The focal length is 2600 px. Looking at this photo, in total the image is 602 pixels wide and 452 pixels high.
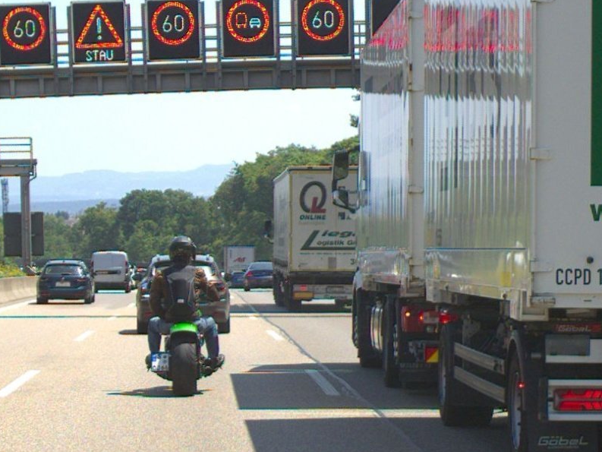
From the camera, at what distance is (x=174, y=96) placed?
66631 millimetres

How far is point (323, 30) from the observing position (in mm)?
66296

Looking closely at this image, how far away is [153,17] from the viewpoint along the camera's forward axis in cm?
6607

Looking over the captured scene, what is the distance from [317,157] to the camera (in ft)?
231

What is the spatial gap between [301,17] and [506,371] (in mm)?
45585

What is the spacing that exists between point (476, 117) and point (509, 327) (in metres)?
1.80

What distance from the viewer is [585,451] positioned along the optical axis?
52.9 ft

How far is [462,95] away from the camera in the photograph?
73.6 feet

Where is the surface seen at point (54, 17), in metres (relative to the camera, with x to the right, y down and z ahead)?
(-6.29, -5.30, 66.37)

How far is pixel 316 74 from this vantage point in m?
67.0

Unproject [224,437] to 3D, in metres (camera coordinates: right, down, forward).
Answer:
(-0.60, 1.64, 20.26)

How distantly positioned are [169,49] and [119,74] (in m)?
1.68

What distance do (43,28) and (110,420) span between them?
4492cm

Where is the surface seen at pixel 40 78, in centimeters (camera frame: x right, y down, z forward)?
(-670, -378, 6691)

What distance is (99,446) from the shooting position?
63.8 ft

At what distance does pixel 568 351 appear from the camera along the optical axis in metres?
16.4

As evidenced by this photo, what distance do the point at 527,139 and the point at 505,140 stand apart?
3.99ft
